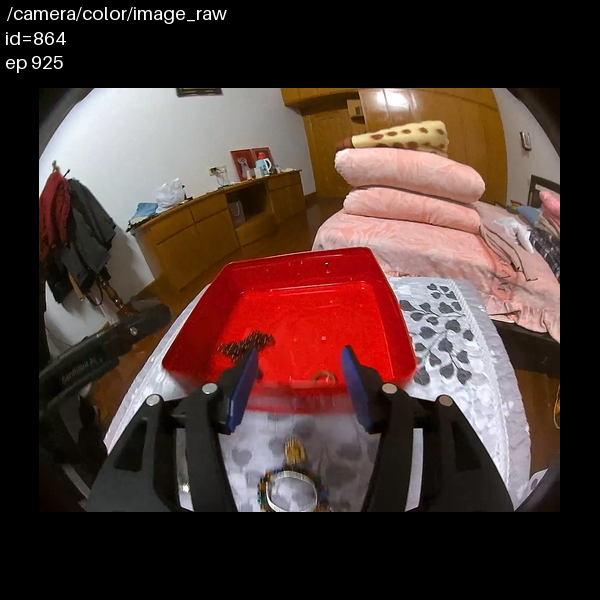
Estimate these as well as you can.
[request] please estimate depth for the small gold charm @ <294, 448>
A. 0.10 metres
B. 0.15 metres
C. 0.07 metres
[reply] B.
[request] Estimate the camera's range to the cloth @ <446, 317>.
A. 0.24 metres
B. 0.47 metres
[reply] A.
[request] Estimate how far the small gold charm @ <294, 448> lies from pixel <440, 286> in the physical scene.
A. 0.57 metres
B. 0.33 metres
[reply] B.
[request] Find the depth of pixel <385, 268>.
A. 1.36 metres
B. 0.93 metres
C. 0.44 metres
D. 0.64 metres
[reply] D.
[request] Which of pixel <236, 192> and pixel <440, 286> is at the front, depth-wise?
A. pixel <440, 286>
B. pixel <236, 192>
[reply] A.
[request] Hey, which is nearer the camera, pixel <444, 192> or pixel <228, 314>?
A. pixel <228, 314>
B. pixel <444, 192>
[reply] A.
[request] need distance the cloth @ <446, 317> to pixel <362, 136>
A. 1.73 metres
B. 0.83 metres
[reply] B.
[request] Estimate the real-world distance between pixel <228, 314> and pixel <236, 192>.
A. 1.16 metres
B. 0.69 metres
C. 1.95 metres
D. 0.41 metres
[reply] C.
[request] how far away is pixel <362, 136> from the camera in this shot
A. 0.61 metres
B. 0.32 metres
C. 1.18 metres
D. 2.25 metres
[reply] A.
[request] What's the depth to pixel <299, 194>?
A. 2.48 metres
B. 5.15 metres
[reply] A.
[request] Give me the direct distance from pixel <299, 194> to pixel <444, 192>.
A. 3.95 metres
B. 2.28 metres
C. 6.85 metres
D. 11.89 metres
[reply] B.
